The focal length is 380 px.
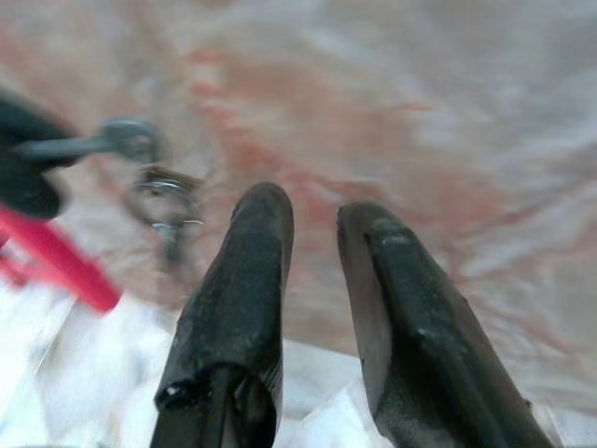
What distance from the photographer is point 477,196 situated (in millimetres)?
235

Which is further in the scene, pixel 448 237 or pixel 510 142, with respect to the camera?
pixel 448 237

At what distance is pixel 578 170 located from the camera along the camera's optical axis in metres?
0.201

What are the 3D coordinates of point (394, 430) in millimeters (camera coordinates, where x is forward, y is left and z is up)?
(64, -17, -36)

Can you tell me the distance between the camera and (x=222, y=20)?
0.679ft

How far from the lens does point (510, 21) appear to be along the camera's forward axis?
0.533 ft

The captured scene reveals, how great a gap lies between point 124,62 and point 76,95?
2.63 inches

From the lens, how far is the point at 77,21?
239 millimetres

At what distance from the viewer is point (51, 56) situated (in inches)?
10.60

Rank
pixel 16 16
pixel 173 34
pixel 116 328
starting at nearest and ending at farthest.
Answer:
pixel 173 34 < pixel 16 16 < pixel 116 328

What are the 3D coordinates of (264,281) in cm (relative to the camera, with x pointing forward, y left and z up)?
(6.0, 0.5, -1.0)

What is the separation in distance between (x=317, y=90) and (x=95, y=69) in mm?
164

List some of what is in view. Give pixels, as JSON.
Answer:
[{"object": "ring", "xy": [164, 202]}]

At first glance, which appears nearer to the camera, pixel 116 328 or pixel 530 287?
pixel 530 287

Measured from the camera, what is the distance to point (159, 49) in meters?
0.236

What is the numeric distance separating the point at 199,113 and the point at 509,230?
0.224 meters

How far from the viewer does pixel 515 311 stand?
303 mm

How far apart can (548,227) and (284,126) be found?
0.179 metres
